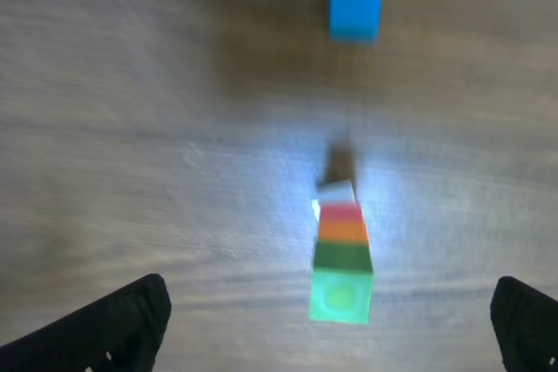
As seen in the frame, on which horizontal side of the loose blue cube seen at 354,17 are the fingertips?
left

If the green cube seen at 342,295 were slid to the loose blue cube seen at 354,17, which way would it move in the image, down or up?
up

